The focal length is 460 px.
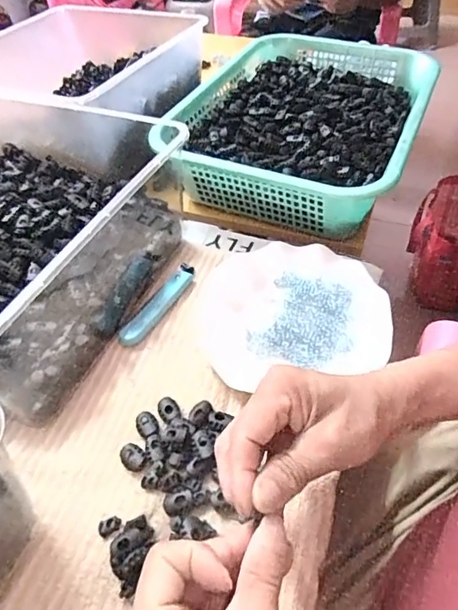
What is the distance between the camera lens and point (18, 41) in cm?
72.1

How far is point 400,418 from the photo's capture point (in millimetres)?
307

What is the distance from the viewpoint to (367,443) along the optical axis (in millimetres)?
293

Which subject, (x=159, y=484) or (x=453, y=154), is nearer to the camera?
(x=159, y=484)

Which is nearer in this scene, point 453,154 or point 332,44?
point 332,44

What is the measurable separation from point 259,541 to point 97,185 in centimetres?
40.8

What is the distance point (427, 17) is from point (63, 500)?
2.375 m

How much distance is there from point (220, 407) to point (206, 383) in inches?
1.04

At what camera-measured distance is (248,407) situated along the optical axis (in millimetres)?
298

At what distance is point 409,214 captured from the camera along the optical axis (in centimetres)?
144.8

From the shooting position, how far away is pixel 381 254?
45.02 inches

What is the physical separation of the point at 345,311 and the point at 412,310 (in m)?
0.686

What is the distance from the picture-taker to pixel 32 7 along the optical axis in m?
2.289

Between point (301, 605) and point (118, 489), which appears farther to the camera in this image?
point (118, 489)

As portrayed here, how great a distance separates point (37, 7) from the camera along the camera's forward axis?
7.467 ft

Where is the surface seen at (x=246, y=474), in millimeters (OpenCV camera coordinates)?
(12, 95, 285)

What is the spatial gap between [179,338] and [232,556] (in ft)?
0.712

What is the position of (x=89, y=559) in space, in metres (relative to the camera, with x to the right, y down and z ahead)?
(-0.094, 0.173, 0.362)

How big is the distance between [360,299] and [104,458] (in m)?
0.270

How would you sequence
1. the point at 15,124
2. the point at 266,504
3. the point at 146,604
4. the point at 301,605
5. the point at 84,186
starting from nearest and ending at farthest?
1. the point at 146,604
2. the point at 266,504
3. the point at 301,605
4. the point at 84,186
5. the point at 15,124

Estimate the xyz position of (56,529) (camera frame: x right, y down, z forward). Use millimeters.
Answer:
(-122, 158, 374)

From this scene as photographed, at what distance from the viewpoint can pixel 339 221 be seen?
19.79 inches

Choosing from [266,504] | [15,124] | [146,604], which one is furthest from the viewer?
[15,124]
